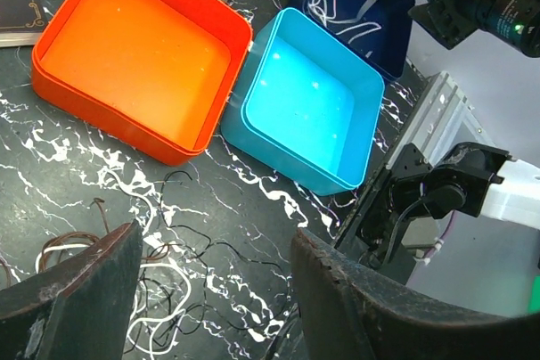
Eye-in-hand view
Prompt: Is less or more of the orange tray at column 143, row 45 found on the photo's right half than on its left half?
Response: Less

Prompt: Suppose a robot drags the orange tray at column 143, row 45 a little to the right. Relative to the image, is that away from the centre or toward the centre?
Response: Toward the centre

